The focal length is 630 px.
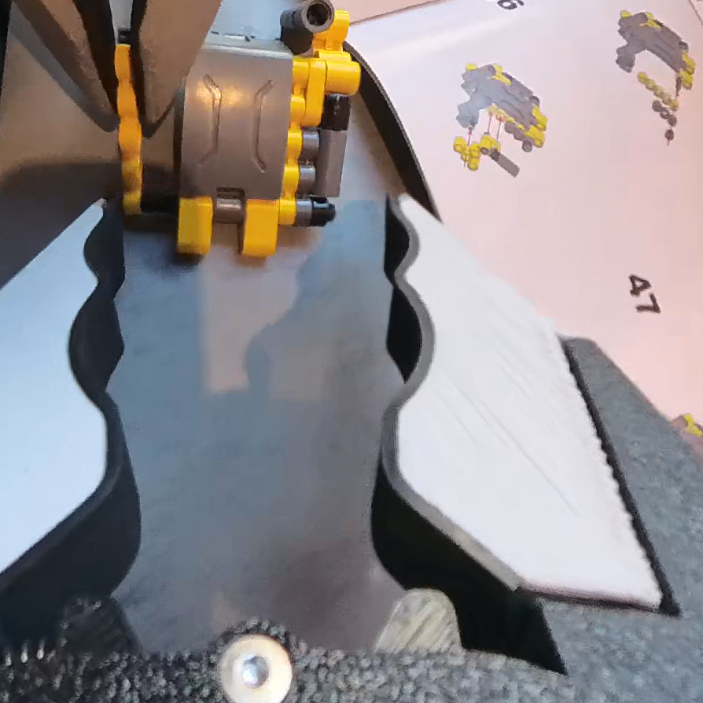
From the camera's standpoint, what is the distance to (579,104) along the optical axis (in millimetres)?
178

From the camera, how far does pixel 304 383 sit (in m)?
0.157

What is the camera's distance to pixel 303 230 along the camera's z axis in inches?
6.31

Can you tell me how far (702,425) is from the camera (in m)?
0.193

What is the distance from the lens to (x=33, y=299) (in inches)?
3.71

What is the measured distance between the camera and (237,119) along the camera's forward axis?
13.3cm

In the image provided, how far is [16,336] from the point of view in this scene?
87 millimetres

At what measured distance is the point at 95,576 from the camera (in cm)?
7.1

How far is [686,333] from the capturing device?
0.633 ft
